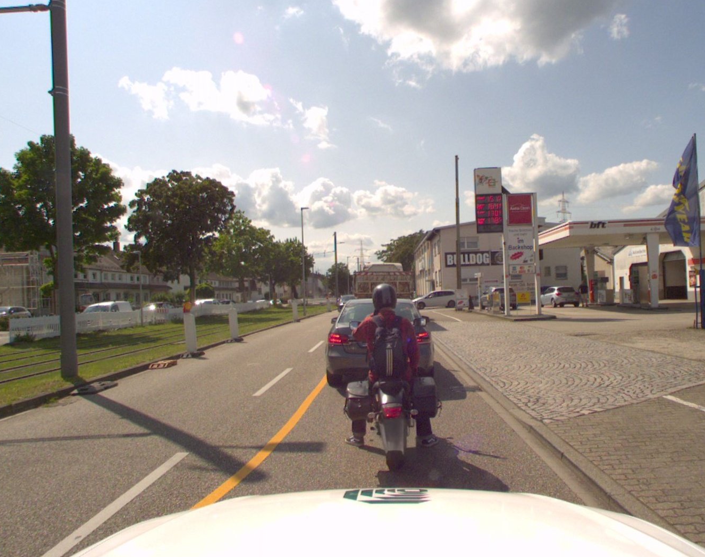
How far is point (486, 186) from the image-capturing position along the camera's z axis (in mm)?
25246

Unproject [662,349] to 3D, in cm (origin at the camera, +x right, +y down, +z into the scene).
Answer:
(673, 152, 1082)

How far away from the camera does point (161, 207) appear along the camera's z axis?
39806 millimetres

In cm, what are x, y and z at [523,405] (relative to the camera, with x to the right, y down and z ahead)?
(224, 164, 658)

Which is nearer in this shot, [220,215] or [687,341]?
[687,341]

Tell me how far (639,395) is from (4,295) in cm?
5654

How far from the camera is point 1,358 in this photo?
16.9 meters

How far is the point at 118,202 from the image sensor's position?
89.4 ft

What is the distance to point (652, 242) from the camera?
91.0 feet

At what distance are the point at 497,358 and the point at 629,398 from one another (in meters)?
4.51

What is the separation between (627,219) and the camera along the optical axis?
27.6 metres

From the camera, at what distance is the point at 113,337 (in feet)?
82.9

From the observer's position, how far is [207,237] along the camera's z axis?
150 ft

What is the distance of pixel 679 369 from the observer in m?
8.21

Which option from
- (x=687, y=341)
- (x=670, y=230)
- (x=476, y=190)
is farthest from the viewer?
(x=476, y=190)

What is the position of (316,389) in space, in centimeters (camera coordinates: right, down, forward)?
(-58, 180, 843)

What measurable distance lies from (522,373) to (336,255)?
61919 millimetres

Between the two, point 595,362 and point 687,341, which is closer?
point 595,362

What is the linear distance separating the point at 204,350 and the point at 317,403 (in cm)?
962

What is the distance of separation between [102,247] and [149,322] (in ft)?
22.5

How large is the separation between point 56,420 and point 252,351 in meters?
7.91

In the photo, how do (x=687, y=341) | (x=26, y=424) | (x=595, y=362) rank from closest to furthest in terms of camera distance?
(x=26, y=424)
(x=595, y=362)
(x=687, y=341)

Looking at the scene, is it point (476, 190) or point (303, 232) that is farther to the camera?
point (303, 232)
